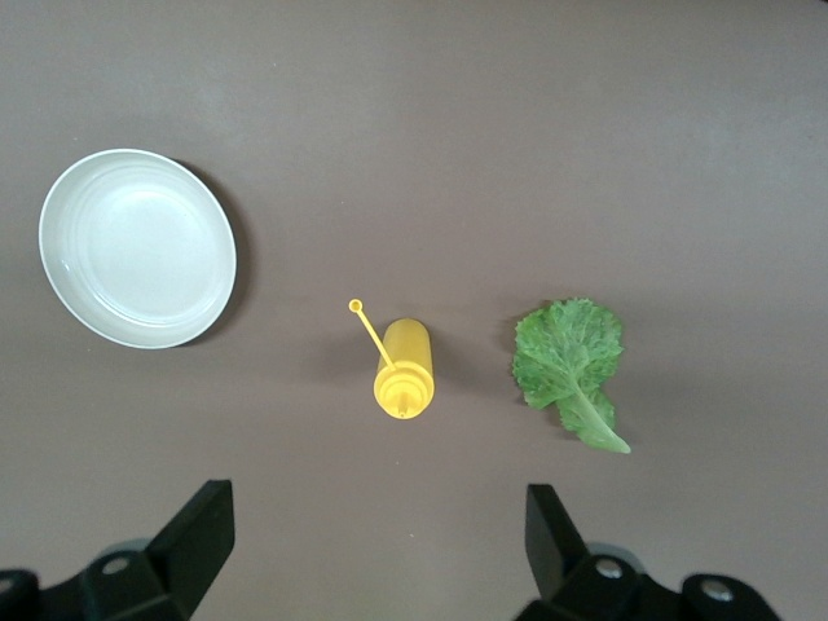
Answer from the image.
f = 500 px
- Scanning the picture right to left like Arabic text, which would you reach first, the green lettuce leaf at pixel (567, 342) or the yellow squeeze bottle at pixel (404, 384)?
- The green lettuce leaf
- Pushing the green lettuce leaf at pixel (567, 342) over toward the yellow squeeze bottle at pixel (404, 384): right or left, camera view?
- Left
